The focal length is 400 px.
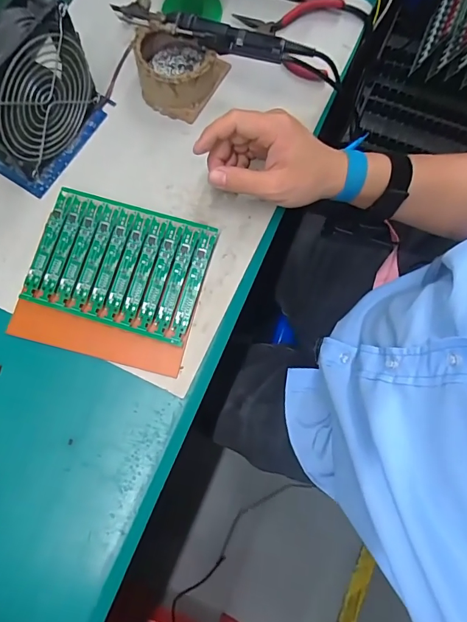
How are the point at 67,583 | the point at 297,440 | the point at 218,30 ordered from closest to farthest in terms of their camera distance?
the point at 67,583 → the point at 218,30 → the point at 297,440

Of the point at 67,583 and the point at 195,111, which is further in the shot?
the point at 195,111

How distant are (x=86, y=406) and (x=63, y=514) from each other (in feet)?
0.311

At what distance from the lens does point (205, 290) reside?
0.394 m

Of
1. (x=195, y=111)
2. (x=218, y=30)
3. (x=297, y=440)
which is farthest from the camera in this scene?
(x=297, y=440)

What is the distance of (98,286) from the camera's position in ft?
1.248

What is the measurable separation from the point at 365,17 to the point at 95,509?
1.947 feet

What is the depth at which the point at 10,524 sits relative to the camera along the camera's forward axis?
341mm

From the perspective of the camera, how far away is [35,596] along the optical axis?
0.331 metres

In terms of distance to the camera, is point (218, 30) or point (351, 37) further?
point (351, 37)

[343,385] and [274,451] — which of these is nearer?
[343,385]

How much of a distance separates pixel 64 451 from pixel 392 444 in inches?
10.99

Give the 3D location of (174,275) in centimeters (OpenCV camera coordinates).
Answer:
(-5.8, -3.4, 38.7)

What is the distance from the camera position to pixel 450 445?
27.0 centimetres

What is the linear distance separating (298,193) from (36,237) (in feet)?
0.878

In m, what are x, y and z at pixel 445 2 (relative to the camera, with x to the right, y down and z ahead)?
(0.371, -0.544, 0.753)

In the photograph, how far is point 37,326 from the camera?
374 millimetres

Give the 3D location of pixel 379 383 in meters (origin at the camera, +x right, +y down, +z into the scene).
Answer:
(0.130, 0.066, 0.380)

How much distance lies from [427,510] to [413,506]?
14 millimetres

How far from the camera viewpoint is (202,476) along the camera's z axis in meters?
1.015

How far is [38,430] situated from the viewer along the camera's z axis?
14.18 inches

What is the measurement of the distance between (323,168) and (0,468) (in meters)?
0.402

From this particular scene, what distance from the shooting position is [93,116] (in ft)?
1.409
